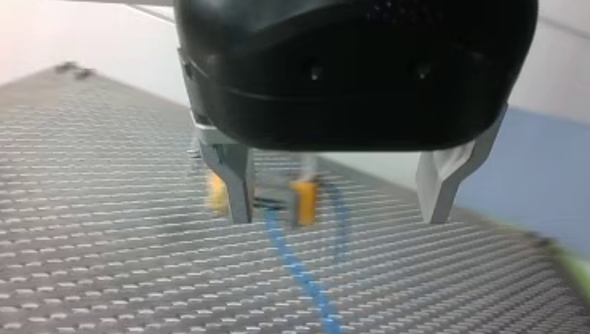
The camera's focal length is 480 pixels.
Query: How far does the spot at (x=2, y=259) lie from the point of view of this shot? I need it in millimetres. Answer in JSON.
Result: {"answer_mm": 364}
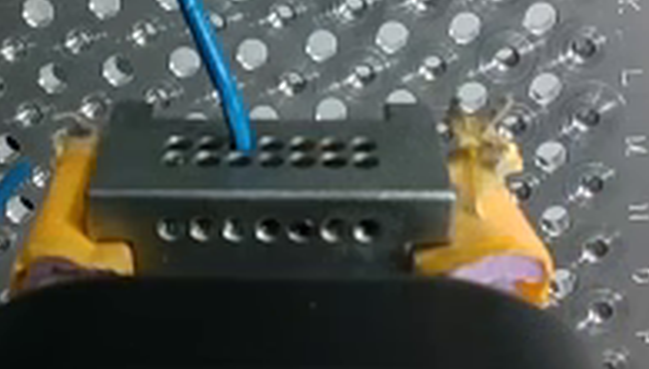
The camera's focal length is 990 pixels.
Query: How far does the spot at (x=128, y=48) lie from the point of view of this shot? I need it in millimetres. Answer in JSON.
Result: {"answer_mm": 286}
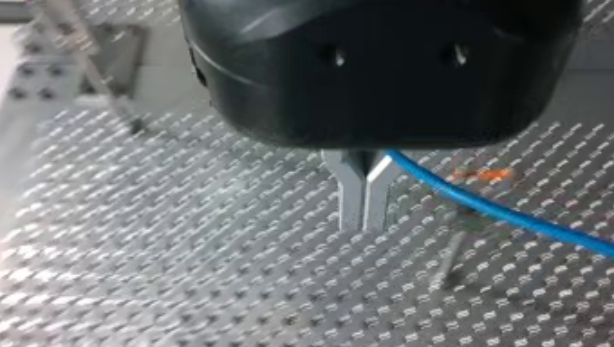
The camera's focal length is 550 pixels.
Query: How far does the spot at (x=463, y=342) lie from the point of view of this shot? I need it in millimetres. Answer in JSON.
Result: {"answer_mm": 404}
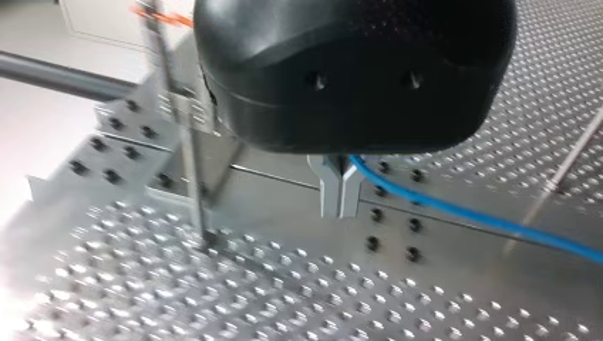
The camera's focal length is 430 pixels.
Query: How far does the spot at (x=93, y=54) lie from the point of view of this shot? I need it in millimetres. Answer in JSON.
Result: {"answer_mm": 1744}
